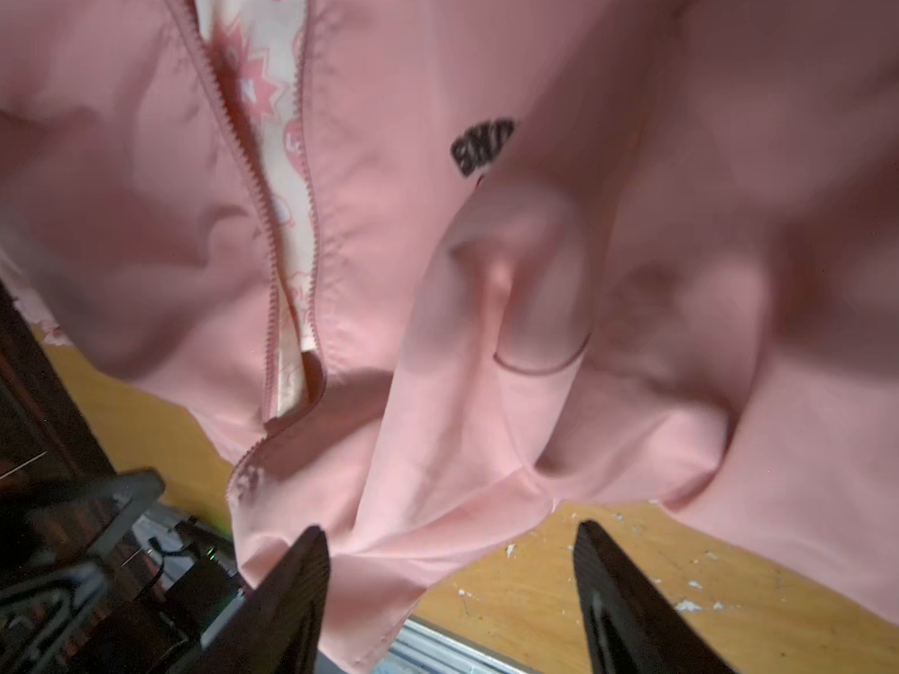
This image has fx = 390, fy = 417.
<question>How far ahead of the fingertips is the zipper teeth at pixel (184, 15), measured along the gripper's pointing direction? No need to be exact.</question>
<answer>15 cm</answer>
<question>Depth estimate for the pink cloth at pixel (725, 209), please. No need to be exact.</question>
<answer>12 cm</answer>
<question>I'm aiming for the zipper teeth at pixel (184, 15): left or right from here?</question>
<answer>left</answer>
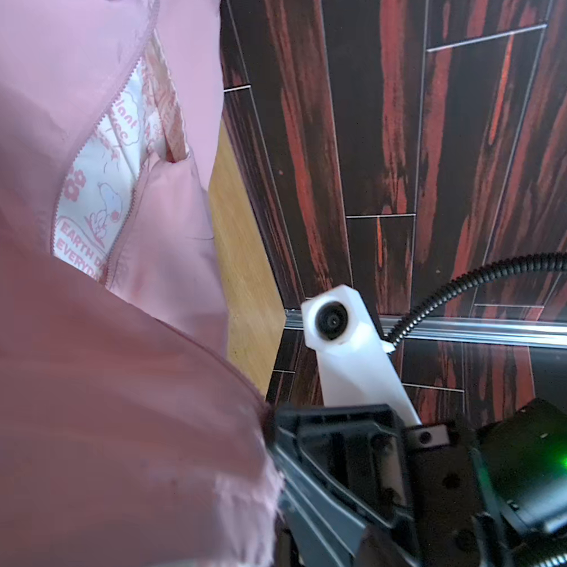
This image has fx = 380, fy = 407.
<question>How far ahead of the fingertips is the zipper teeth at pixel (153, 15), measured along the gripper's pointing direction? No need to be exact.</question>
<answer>30 cm</answer>
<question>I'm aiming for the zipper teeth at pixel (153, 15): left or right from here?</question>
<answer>left</answer>
